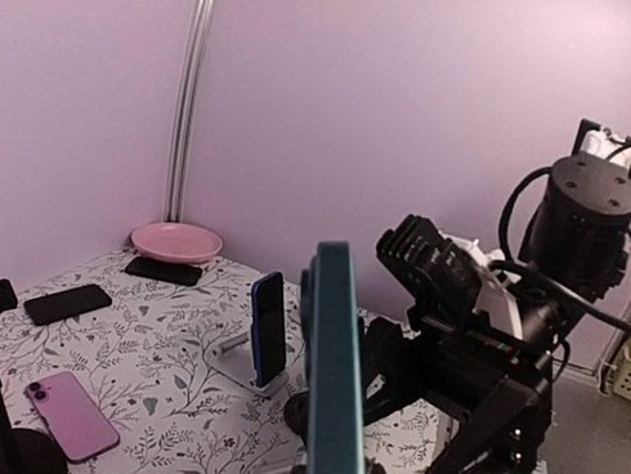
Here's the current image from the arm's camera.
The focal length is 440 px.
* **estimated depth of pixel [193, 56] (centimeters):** 88.5
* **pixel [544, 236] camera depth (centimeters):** 23.6
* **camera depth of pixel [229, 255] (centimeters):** 100.5
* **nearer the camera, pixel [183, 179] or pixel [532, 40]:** pixel [532, 40]
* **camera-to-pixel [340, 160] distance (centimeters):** 84.7
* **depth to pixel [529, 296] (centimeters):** 24.2
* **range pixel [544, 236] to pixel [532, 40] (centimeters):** 59.5
